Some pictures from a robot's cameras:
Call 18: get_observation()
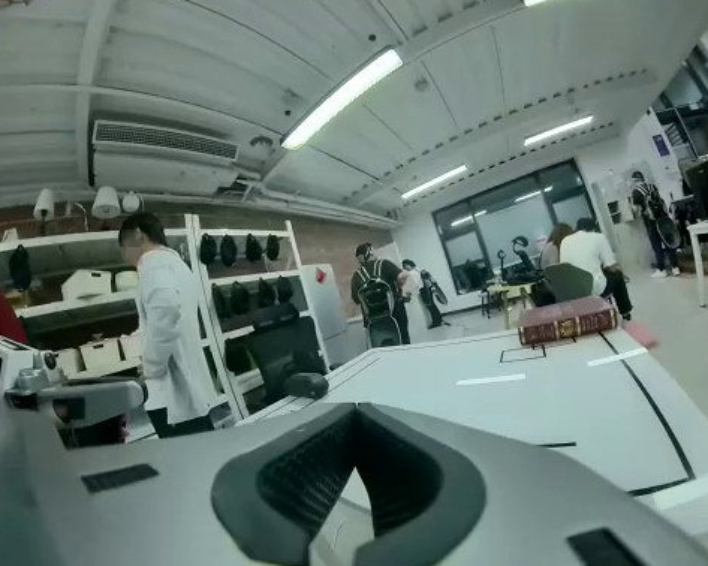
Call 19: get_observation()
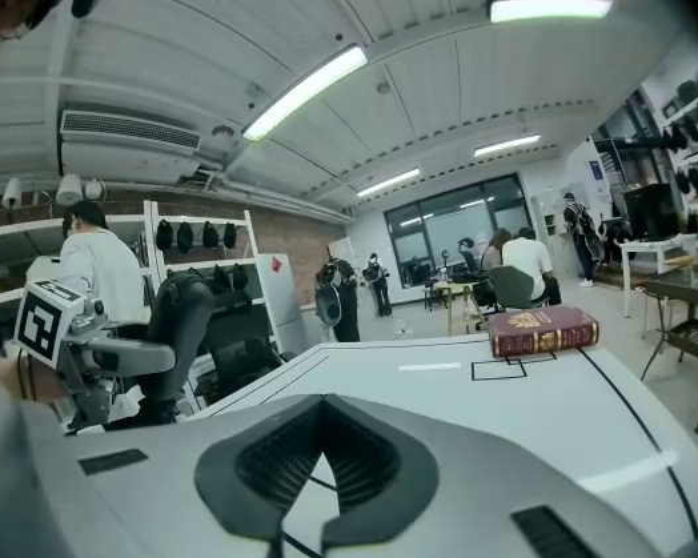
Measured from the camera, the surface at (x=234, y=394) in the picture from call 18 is 1.46 metres away.
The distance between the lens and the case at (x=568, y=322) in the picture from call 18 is 0.37 metres.
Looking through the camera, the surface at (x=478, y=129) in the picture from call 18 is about 2.72 metres away.
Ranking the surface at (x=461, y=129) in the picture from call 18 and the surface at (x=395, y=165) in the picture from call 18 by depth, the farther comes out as the surface at (x=395, y=165) in the picture from call 18.
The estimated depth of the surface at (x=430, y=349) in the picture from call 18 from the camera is 0.68 metres.
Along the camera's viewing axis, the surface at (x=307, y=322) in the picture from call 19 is 2.55 metres out.
